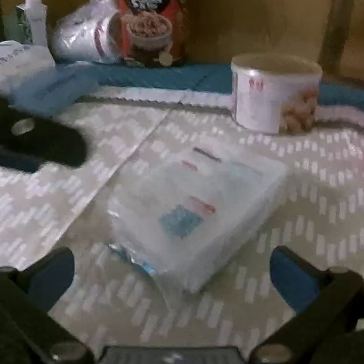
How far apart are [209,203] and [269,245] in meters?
0.042

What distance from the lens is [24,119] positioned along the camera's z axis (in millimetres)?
102

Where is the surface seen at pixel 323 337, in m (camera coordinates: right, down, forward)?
(0.030, 0.032, 0.063)

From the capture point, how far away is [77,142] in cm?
11.5

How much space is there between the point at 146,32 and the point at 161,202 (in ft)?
1.183

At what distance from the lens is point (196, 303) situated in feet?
0.509

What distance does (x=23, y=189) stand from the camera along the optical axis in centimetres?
23.2

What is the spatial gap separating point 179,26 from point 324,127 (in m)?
0.280

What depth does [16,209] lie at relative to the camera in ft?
0.705

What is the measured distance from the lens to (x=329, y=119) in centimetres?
30.4

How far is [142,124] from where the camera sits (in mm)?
311

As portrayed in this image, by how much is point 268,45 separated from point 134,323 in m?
0.491

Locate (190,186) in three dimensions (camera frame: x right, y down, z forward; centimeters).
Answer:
(0.4, 0.2, 18.1)

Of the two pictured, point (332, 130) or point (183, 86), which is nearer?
point (332, 130)

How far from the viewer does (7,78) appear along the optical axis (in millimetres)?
329

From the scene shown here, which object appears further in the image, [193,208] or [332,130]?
[332,130]

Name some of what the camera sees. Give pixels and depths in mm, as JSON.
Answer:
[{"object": "red cereal box", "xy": [152, 3], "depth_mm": 431}, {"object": "paper tub", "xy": [275, 93], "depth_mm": 264}, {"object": "white plastic-wrapped tissue pack", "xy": [197, 210], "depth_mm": 170}, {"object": "small carton", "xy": [30, 18], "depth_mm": 487}, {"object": "silver bag", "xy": [86, 32], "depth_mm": 496}]

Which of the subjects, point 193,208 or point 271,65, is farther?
point 271,65
